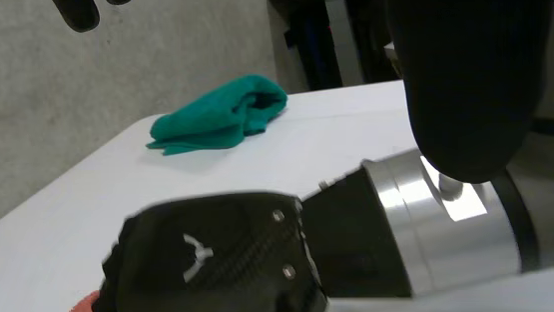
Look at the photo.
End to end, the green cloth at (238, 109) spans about 24.2 centimetres.
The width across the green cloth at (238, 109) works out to 9.9 centimetres.
